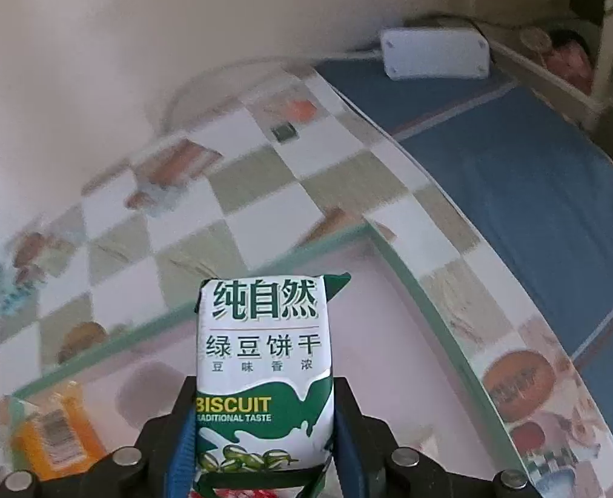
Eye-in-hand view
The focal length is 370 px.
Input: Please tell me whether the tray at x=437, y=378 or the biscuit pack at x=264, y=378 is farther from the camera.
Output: the tray
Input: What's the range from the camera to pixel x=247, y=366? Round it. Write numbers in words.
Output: ten centimetres
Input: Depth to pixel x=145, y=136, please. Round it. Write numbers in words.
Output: thirty-seven centimetres
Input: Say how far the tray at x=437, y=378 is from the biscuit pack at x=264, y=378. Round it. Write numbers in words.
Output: thirteen centimetres
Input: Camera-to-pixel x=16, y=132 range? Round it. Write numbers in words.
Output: twenty-nine centimetres
